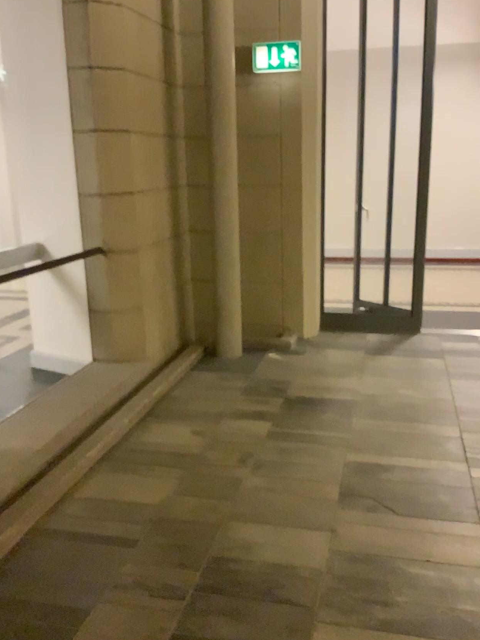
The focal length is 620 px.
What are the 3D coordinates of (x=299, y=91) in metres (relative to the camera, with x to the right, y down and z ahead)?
(0.47, -1.79, 4.86)

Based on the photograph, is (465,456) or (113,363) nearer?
(465,456)

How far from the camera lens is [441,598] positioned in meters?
2.15

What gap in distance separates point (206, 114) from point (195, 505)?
2882 millimetres

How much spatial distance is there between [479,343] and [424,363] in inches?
27.5

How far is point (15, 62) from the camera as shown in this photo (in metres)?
4.17

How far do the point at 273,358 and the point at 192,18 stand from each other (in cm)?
256

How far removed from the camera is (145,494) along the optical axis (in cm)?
290

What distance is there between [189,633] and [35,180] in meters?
3.29

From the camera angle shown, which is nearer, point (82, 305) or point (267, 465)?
point (267, 465)

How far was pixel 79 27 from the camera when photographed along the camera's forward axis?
12.8ft

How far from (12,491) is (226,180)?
2.63m

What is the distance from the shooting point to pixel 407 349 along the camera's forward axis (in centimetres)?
491

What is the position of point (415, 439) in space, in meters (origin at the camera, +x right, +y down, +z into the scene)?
(0.95, 0.65, 3.37)

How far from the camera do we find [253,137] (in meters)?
4.96

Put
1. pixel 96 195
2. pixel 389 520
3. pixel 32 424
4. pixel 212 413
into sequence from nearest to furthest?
pixel 389 520, pixel 32 424, pixel 212 413, pixel 96 195

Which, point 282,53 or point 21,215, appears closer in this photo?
point 21,215

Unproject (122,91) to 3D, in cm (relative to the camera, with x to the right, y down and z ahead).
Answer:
(-77, -150, 408)

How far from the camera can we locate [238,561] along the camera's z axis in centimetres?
239

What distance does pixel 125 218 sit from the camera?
428cm

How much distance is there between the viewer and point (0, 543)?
246 cm

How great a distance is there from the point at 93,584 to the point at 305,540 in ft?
2.72

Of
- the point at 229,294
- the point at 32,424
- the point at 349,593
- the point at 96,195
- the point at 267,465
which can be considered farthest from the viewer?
the point at 229,294
